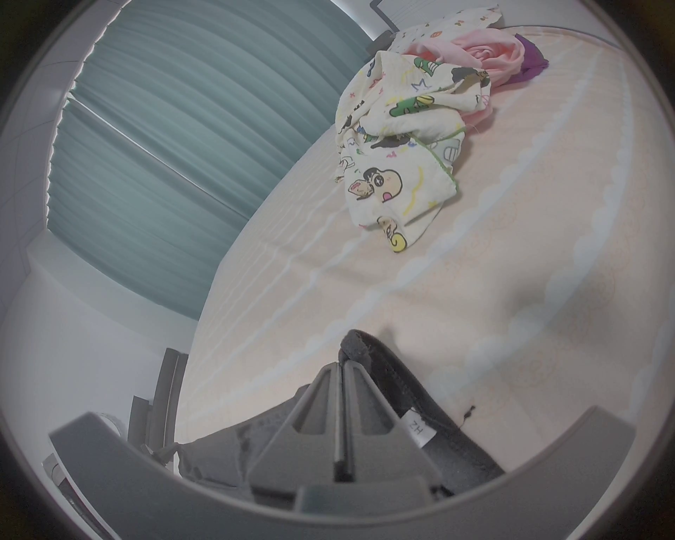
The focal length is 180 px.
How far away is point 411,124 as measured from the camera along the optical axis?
129mm

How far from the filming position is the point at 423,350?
0.10 m

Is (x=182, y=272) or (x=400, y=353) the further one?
(x=182, y=272)

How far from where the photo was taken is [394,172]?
0.14 metres

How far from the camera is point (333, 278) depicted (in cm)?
18.9

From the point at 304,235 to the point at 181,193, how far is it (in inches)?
63.09

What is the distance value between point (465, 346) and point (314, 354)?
0.12 m

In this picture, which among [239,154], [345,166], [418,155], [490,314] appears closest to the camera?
[490,314]

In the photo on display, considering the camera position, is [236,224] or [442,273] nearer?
[442,273]

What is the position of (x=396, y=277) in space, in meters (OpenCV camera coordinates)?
(0.046, 0.005, 0.138)

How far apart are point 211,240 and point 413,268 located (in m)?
1.86

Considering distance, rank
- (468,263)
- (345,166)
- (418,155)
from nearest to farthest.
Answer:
(468,263) → (418,155) → (345,166)

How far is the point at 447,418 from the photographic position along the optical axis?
0.07 m

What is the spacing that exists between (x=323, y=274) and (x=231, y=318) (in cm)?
30.5

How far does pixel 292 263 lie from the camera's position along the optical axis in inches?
10.86

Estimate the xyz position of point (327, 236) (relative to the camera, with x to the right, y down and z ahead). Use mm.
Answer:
(-14, -45, 242)

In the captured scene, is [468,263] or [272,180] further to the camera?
[272,180]

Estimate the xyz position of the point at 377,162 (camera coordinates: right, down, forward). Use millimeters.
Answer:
(37, -99, 152)

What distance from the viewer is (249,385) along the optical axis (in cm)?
20.2

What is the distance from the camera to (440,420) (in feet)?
0.22

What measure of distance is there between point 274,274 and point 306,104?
1.39 metres

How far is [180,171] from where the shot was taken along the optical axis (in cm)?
103.9

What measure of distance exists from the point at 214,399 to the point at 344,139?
1.638ft
